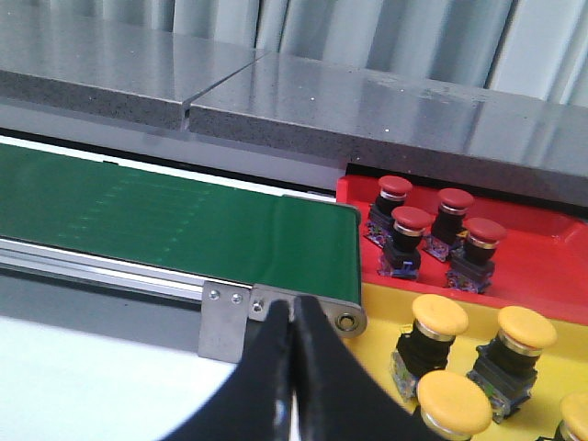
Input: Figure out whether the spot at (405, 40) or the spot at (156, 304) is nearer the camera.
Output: the spot at (156, 304)
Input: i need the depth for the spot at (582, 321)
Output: 0.388 m
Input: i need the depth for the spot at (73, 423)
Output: 0.274 m
